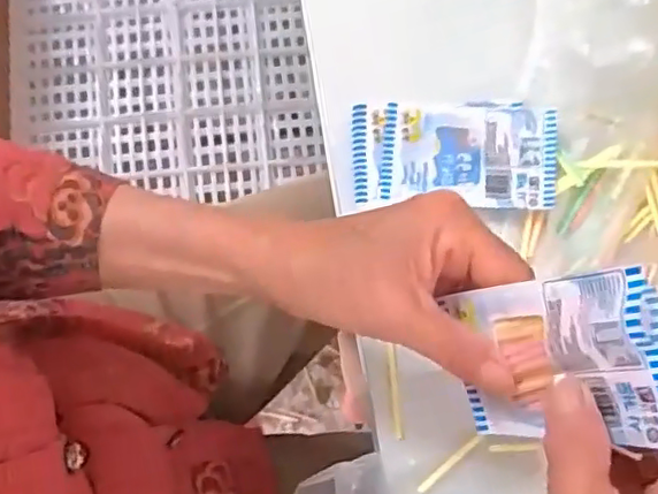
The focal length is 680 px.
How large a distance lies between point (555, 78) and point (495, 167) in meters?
0.07

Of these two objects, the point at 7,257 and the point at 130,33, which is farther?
the point at 130,33

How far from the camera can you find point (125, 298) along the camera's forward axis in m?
0.52

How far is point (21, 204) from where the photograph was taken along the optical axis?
318 mm

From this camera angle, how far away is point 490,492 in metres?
0.39

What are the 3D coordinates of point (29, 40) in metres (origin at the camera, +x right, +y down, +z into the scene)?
(-0.366, -0.249, 0.835)

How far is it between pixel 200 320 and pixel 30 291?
7.65 inches

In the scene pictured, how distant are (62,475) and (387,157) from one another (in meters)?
0.26

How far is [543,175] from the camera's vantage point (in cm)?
42.7

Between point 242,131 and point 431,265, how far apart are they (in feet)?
1.87

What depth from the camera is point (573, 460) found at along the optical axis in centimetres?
23.8

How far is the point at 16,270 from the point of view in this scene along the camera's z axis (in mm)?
332

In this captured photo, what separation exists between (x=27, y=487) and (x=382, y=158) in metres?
0.28

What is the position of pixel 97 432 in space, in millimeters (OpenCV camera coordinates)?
(-127, 101, 363)

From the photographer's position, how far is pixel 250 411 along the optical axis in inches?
23.25

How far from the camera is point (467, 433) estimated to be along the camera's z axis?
396mm

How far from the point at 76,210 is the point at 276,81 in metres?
0.55

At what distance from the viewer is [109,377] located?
16.48 inches

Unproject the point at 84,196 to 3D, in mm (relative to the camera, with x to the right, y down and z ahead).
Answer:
(-116, -23, 322)
